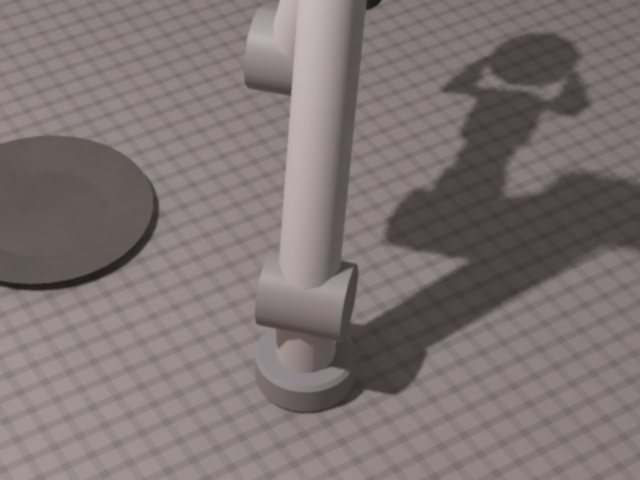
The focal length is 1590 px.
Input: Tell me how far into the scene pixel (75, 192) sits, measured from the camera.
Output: Its depth is about 5.5 ft.
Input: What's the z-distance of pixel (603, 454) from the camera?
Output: 4.8 ft from the camera.
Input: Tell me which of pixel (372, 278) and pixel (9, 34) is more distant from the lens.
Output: It's pixel (9, 34).
